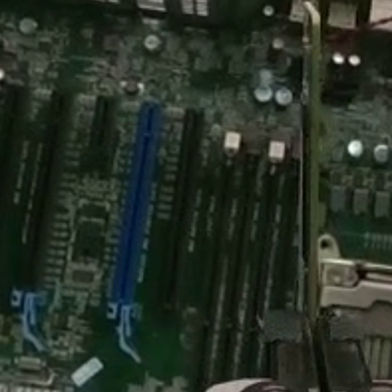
* **lens-to-motherboard at [68, 269] distance:** 37 centimeters.
* **camera depth of point [198, 313]:** 36 centimeters.
* **camera-to-point [34, 134] distance:** 37 centimeters.
* **point [144, 157] z-depth:** 36 centimeters.
